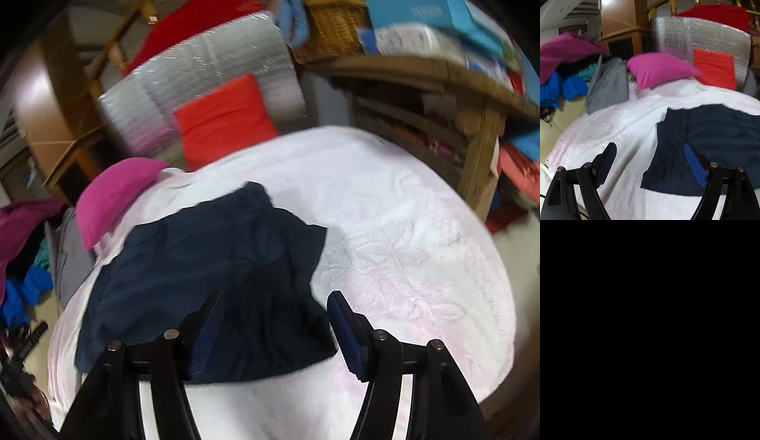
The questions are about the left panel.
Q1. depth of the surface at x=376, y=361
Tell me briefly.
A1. Depth: 60 mm.

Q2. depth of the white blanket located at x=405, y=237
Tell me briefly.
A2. Depth: 267 mm.

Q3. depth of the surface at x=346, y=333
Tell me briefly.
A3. Depth: 84 mm.

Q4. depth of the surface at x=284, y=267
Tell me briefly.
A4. Depth: 251 mm.

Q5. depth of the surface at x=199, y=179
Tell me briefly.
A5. Depth: 657 mm.

